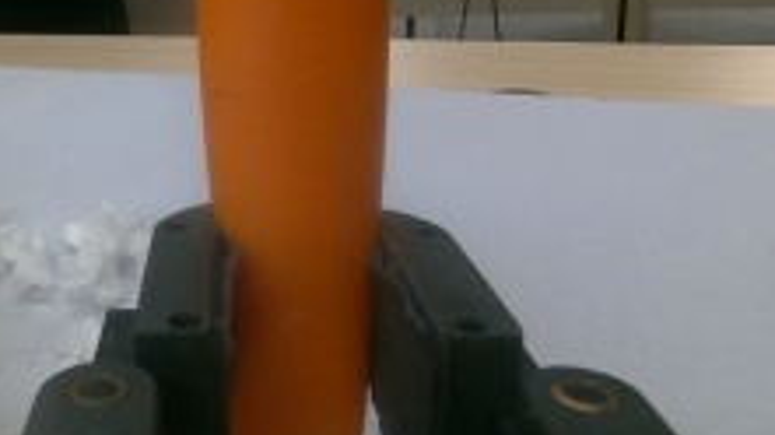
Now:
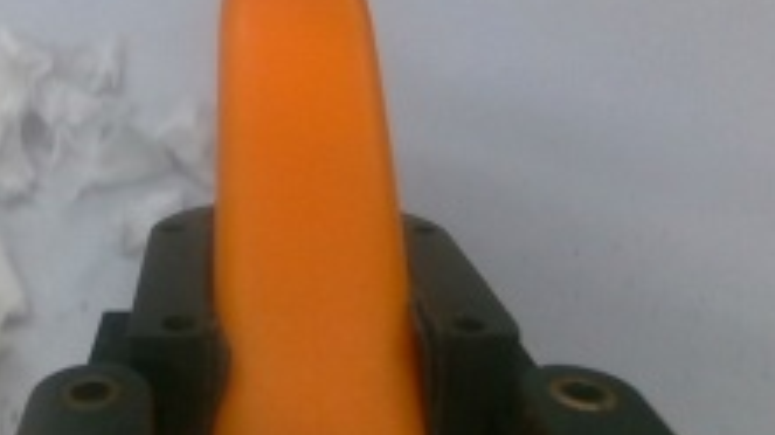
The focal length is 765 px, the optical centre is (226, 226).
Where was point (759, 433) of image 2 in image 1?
[642, 386]
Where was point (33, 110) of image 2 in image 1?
[124, 250]
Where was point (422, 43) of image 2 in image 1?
[393, 190]
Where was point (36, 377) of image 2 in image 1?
hidden
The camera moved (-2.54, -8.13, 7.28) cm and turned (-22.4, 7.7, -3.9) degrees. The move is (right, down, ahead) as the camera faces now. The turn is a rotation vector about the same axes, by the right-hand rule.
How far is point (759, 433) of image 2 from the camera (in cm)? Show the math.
In image 1: (642, 386)
Lens distortion: small
With the camera's turn undone = (642, 386) rotated by (22.4, -7.7, 3.9) degrees = (512, 105)
Disparity in y = 105 - 433 = -328 px
Pixels from centre = 105 - 226 = -121 px
Depth = (focal length × move down - pixels from centre × move ahead) / disparity = (765 × (-8.13) - (-121) × 7.28) / (-328) = (-6219.45 - (-880.88)) / (-328) = -5338.57 / (-328) = 16.3 cm
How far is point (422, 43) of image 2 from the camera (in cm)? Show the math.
In image 1: (393, 190)
Lens distortion: small
With the camera's turn undone = (393, 190) rotated by (22.4, -7.7, 3.9) degrees = (311, -119)
Disparity in y = -119 - 43 = -162 px
Pixels from centre = -119 - 226 = -345 px
Depth = (focal length × move down - pixels from centre × move ahead) / disparity = (765 × (-8.13) - (-345) × 7.28) / (-162) = (-6219.45 - (-2511.6)) / (-162) = -3707.85 / (-162) = 22.9 cm
